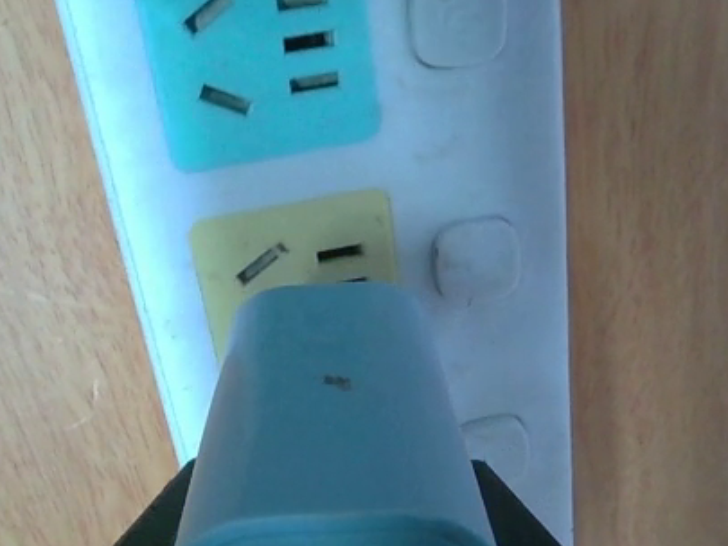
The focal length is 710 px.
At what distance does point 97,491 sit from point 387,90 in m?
0.117

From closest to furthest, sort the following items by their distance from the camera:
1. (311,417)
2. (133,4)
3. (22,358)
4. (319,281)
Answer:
(311,417) → (133,4) → (319,281) → (22,358)

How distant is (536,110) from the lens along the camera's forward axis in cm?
11.8

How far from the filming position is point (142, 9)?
100mm

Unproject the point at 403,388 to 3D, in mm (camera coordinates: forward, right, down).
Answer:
(74, 4, 12)

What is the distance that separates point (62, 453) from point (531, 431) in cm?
10.3

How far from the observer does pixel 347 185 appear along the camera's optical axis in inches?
4.58

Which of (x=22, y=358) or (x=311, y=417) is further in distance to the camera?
(x=22, y=358)

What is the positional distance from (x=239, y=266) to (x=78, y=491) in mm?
83

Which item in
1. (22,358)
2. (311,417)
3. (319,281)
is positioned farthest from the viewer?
(22,358)

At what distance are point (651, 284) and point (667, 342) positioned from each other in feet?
0.058

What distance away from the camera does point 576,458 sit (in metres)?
0.189

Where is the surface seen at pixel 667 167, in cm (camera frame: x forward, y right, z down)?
(16.1, 6.8, -2.4)

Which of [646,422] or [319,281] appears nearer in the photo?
[319,281]

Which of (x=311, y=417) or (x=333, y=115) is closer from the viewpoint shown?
(x=311, y=417)

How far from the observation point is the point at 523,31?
0.112 metres

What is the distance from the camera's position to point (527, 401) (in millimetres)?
141

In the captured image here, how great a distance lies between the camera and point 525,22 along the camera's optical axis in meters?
0.112

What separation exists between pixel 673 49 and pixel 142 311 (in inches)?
4.76

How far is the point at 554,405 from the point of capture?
14.3 centimetres

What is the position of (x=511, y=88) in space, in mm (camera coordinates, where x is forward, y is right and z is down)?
(115, 24, -30)

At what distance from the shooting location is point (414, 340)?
83 millimetres

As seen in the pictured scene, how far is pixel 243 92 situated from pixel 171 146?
1.4 cm
